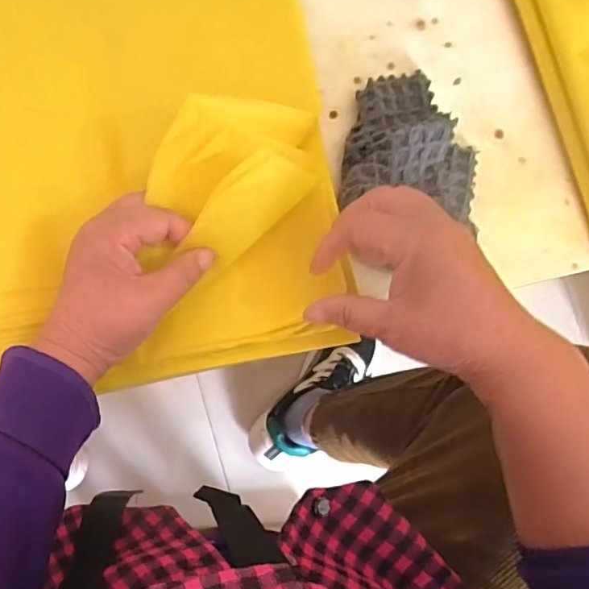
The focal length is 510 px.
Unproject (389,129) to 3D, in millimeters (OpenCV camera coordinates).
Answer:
(60, -113, 431)

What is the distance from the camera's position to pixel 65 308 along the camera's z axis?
276mm

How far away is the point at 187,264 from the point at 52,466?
0.140 metres

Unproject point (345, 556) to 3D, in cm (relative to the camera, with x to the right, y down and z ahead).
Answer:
(3.5, 18.9, 35.4)

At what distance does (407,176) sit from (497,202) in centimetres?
7.4

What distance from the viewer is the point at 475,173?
1.504 feet

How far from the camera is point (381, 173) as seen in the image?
1.384 feet

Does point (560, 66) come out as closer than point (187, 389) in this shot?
Yes

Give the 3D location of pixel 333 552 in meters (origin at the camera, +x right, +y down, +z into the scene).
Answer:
(0.026, 0.184, 0.349)

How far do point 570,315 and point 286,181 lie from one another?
79.3cm

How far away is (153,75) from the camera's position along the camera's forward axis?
0.367 metres

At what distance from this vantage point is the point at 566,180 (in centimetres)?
47.8

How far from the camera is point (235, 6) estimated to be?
0.384 m

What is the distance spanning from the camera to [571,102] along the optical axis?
47.3 cm

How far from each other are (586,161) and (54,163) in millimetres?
392

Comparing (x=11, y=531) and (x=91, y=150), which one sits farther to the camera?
(x=91, y=150)

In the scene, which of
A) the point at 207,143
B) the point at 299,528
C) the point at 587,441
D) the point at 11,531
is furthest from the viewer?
the point at 299,528

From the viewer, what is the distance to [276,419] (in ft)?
2.355

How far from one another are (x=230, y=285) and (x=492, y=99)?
0.881ft

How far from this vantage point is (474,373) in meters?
0.297

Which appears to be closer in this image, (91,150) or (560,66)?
(91,150)

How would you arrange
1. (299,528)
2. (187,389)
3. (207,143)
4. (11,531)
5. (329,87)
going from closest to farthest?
(11,531), (207,143), (299,528), (329,87), (187,389)

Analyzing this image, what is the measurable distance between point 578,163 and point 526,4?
0.421 ft
